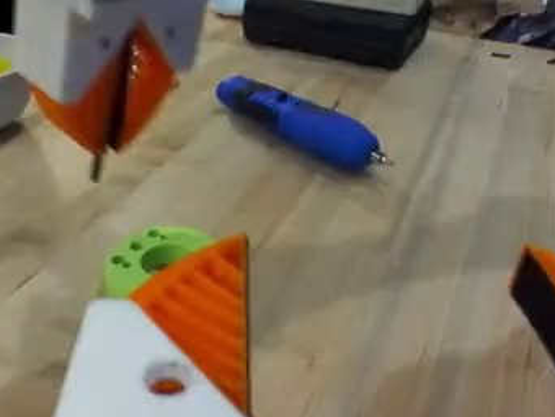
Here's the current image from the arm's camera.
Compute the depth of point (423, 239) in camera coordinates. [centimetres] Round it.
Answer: 49 cm
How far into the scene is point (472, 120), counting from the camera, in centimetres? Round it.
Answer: 68 cm
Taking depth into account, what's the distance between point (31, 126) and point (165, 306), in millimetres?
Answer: 523 mm
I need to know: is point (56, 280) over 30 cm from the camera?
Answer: yep
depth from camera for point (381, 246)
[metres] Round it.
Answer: 0.48 m
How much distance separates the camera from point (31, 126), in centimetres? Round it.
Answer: 61 cm
